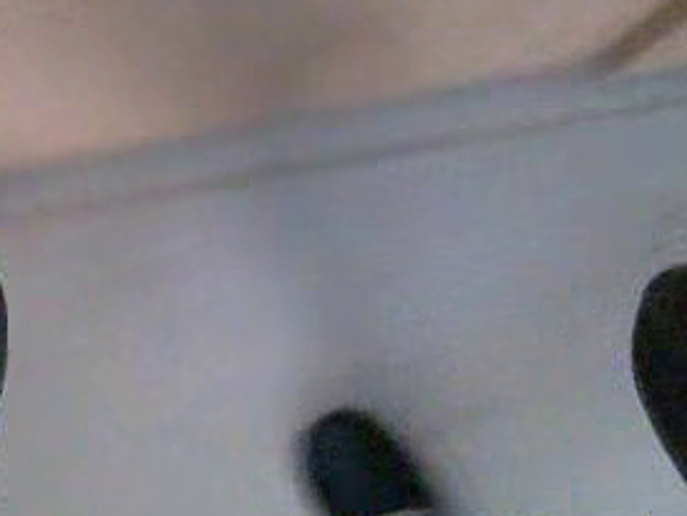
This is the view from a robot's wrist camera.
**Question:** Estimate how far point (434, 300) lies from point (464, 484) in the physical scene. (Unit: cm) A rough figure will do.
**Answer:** approximately 12 cm

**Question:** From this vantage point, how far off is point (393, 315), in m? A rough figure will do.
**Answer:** approximately 0.66 m

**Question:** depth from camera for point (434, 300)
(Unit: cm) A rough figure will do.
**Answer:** approximately 66 cm

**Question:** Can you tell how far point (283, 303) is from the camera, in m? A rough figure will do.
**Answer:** approximately 0.66 m

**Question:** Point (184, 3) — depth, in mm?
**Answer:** approximately 320 mm

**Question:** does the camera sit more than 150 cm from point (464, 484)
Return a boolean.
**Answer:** false

